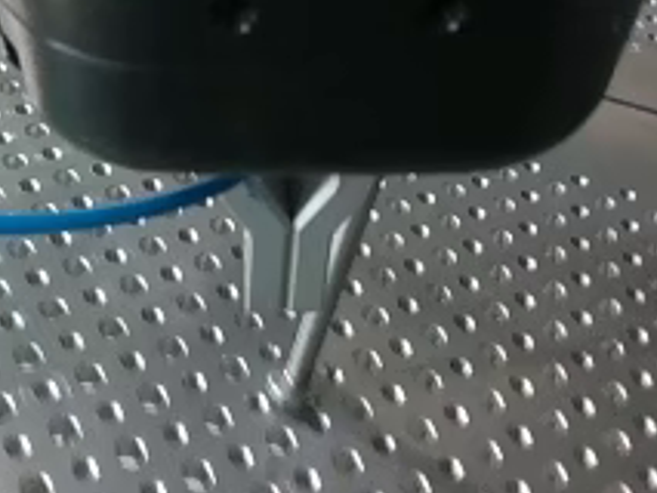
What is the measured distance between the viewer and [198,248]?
322 mm

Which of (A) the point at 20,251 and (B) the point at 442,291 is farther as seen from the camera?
(B) the point at 442,291

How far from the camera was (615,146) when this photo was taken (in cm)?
42.7

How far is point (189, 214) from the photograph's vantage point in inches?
13.12

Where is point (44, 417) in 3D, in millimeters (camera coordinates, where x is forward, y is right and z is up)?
(262, -81, -49)

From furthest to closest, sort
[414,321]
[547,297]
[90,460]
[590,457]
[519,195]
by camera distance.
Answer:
[519,195] > [547,297] > [414,321] > [590,457] > [90,460]

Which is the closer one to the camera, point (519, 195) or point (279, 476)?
point (279, 476)

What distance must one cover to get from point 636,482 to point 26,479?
18.1 centimetres

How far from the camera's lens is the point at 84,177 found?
1.092ft

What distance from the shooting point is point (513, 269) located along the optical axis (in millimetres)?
353

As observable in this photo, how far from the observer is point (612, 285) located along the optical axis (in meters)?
0.360

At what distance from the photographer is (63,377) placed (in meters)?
0.272

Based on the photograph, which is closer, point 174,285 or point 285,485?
point 285,485

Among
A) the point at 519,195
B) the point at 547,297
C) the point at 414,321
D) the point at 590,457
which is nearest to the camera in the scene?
the point at 590,457

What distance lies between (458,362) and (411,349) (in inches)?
0.62

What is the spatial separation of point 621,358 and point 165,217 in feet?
0.536

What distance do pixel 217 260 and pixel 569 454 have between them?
12.7 cm

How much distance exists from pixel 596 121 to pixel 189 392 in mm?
246

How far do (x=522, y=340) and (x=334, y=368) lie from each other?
0.072m

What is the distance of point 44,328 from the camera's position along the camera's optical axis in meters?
0.283

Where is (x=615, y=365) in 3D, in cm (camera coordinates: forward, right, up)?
(33.1, 9.5, -4.0)

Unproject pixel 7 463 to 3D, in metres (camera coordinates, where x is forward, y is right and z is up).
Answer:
(0.249, -0.087, -0.059)

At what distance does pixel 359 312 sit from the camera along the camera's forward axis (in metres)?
0.319
